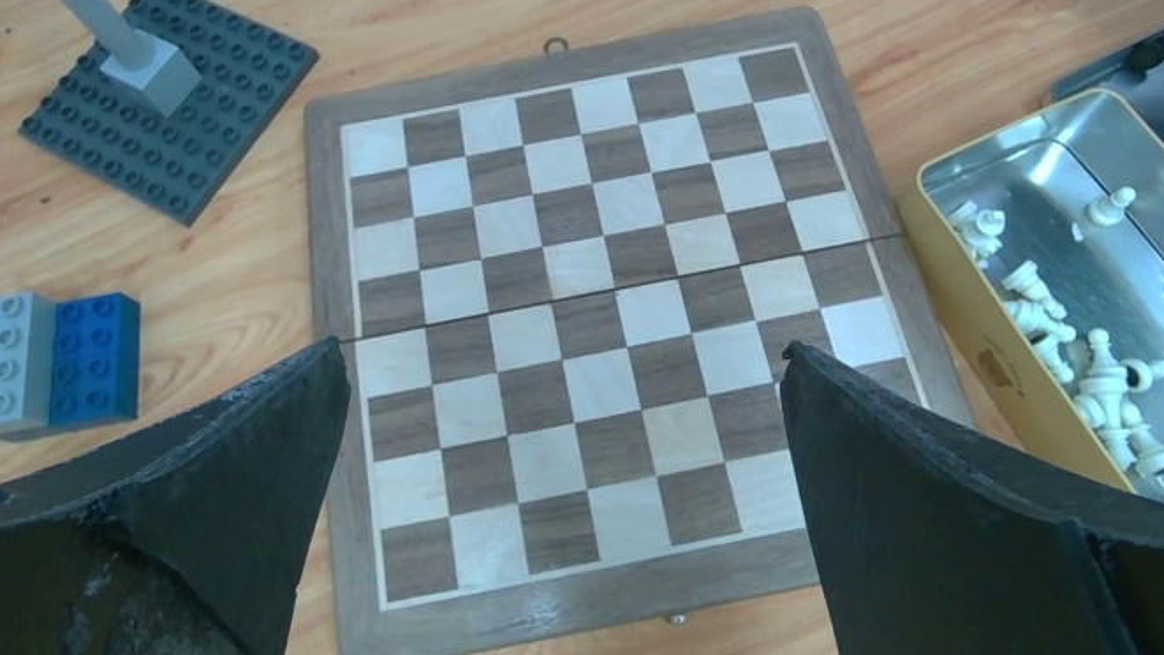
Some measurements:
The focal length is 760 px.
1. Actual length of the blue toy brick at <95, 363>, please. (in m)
0.064 m.
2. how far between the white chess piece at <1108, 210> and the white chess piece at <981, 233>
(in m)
0.069 m.
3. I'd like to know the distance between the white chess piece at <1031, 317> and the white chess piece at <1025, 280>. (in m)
0.017 m.
